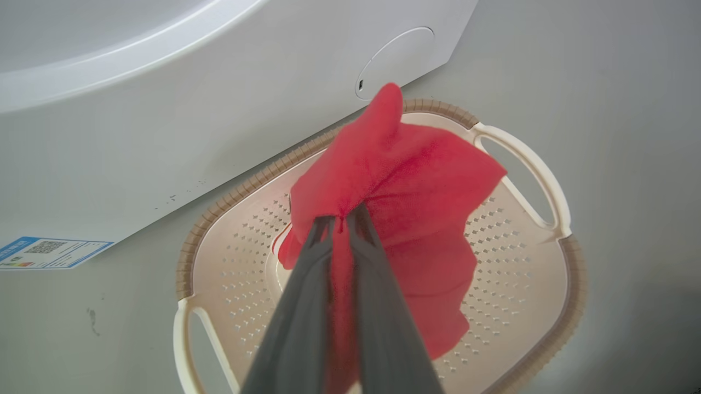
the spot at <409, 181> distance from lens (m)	0.120
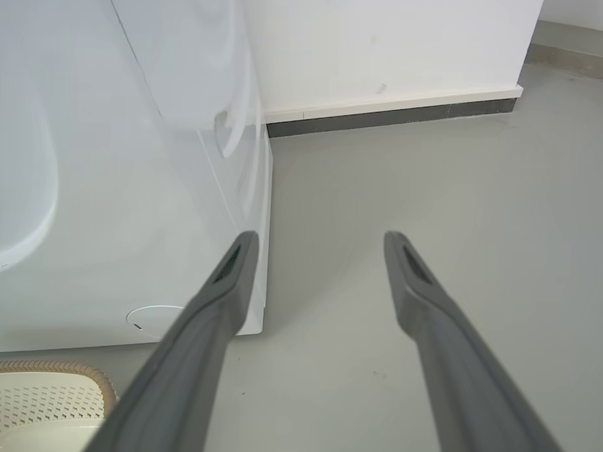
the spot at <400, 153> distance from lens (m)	0.803
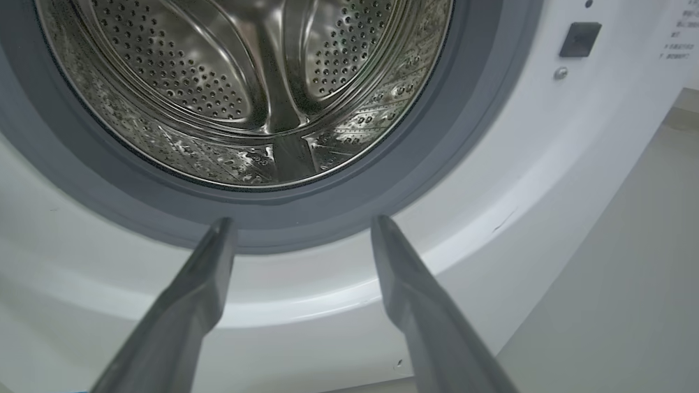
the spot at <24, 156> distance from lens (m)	0.192
